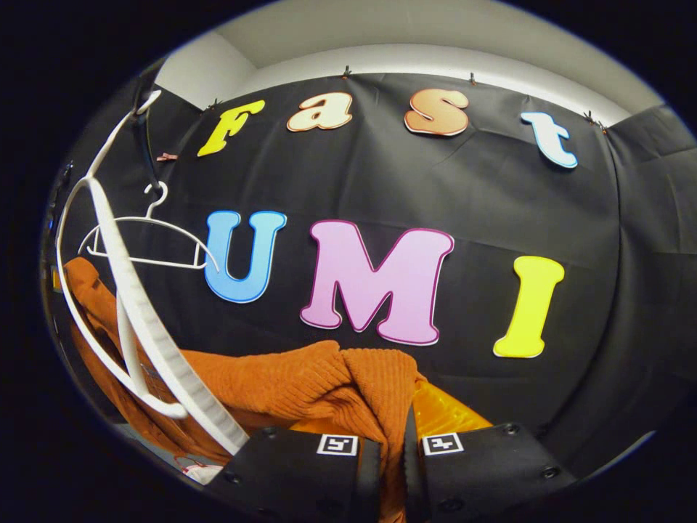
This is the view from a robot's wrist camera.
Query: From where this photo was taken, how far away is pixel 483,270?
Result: around 45.7 cm
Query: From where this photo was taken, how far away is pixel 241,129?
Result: around 69.7 cm
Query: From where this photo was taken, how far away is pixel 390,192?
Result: around 53.3 cm
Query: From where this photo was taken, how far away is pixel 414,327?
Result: around 49.2 cm
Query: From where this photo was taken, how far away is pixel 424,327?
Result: around 48.5 cm
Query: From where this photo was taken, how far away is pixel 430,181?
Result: around 50.8 cm
